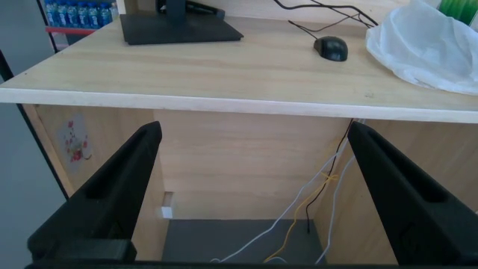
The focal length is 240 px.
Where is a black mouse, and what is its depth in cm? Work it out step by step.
Position in the image: (329, 45)
Edge pixels: (315, 48), (347, 48)
Size in pixels = 347 - 315 = 32 px
True size ≈ 5.9 cm
Distance from the camera = focal length · true size / size in pixels = 240 · 5.9 / 32 = 44.2 cm
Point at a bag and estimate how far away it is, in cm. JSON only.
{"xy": [422, 43], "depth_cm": 37.5}
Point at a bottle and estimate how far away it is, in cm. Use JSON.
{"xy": [84, 18], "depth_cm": 151.6}
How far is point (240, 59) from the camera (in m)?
0.41
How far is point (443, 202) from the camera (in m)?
0.08
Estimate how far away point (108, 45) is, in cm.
41.4
